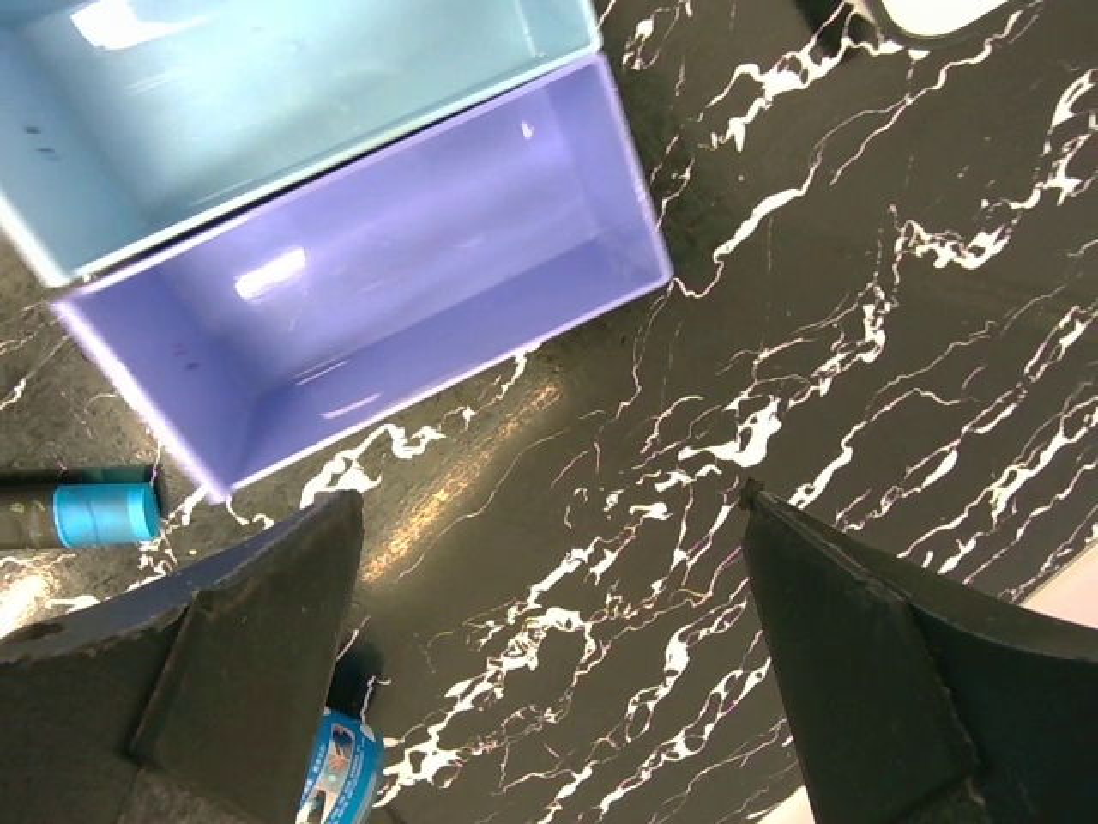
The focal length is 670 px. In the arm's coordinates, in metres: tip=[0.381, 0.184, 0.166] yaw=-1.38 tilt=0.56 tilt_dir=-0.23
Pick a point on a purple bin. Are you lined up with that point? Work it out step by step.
Purple bin: pixel (261, 339)
Spot straight below the gripper: (462, 340)
Gap right in the picture ≈ -0.080 m
Gap up in the picture ≈ 0.007 m
Picture right, in the arm's axes = (cos(yaw), sin(yaw)) = (cos(-1.38), sin(-1.38)) = (0.190, -0.982)
Picture up, in the arm's axes = (-sin(yaw), cos(yaw)) = (0.982, 0.190)
Move = gap right × picture right + gap up × picture up = -0.080 × (0.190, -0.982) + 0.007 × (0.982, 0.190) = (-0.008, 0.080) m
New position = tip + move = (0.381, 0.184) + (-0.008, 0.080) = (0.373, 0.264) m
Length of the move = √((-0.008)² + 0.080²) = 0.080 m
Lined up (within 0.02 m)? 0.080 ≥ 0.02, so no
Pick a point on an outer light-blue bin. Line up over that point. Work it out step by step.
Outer light-blue bin: pixel (155, 115)
Spot straight below the gripper: (462, 340)
Gap right in the picture ≈ -0.103 m
Gap up in the picture ≈ 0.089 m
Picture right, in the arm's axes = (cos(yaw), sin(yaw)) = (cos(-1.38), sin(-1.38)) = (0.190, -0.982)
Picture up, in the arm's axes = (-sin(yaw), cos(yaw)) = (0.982, 0.190)
Move = gap right × picture right + gap up × picture up = -0.103 × (0.190, -0.982) + 0.089 × (0.982, 0.190) = (0.068, 0.118) m
New position = tip + move = (0.381, 0.184) + (0.068, 0.118) = (0.449, 0.302) m
Length of the move = √(0.068² + 0.118²) = 0.136 m
Lined up before the move (within 0.02 m)? 0.136 ≥ 0.02, so no
